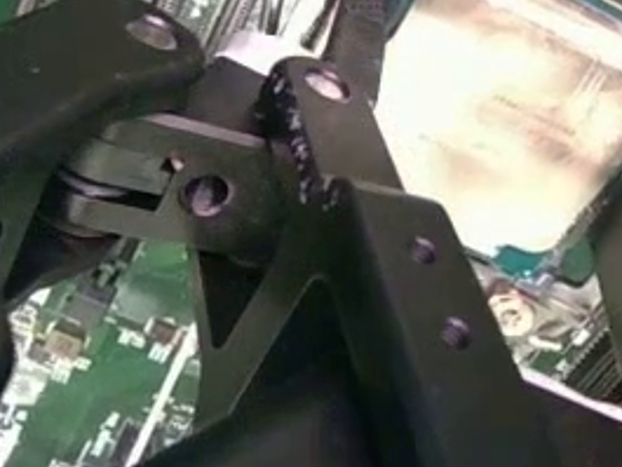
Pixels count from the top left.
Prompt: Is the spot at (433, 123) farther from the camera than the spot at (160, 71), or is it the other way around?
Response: The spot at (433, 123).

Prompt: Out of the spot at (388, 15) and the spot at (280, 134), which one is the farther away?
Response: The spot at (388, 15).

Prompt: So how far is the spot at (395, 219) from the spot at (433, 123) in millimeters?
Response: 63 mm.

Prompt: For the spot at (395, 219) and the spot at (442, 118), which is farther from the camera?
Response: The spot at (442, 118).

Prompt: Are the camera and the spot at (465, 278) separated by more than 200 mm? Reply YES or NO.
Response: NO.

